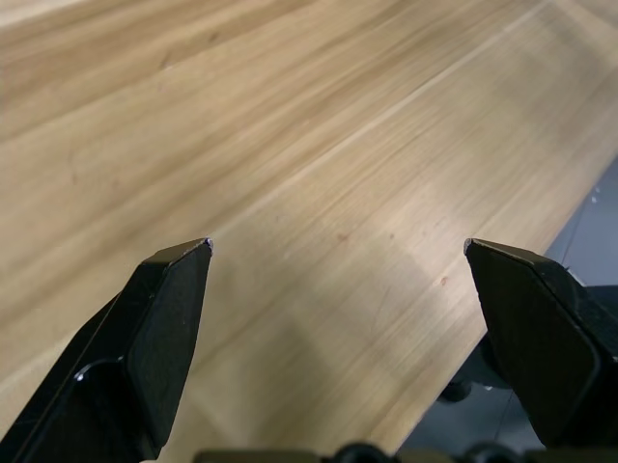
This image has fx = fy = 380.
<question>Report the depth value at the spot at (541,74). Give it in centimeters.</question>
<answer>Roughly 23.1 cm from the viewpoint.</answer>
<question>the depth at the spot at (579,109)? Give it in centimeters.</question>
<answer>22.5 cm.</answer>
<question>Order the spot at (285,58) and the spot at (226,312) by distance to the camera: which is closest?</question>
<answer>It's the spot at (226,312).</answer>
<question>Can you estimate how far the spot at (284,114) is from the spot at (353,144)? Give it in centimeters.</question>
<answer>I'd say 3.6 cm.</answer>
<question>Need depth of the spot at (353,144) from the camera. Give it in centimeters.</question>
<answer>Depth: 18.1 cm.</answer>
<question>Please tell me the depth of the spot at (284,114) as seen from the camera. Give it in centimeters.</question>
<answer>Approximately 18.0 cm.</answer>
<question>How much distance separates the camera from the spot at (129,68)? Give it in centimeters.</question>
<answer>Depth: 17.2 cm.</answer>
